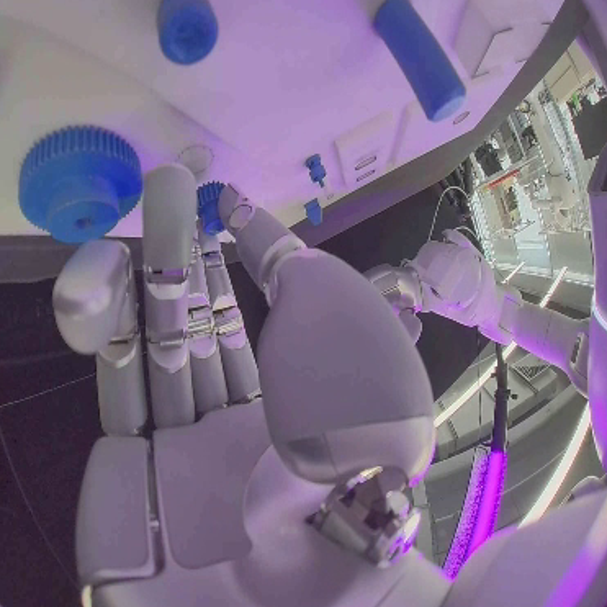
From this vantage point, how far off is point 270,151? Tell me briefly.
In camera coordinates, point 270,151 has a depth of 13.1 centimetres.
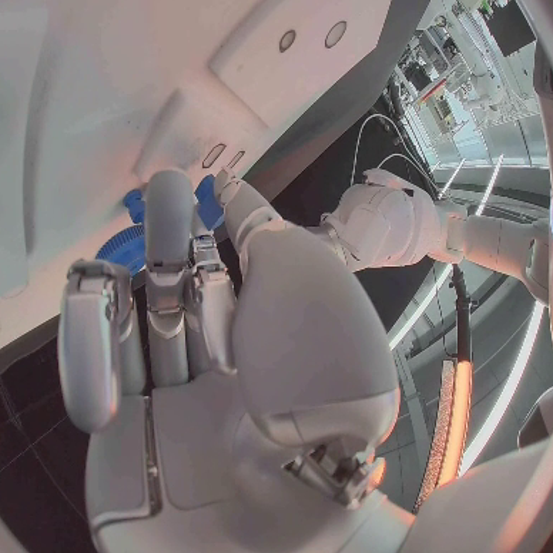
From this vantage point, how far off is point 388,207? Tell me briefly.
In camera coordinates, point 388,207 has a depth of 21.0 centimetres.
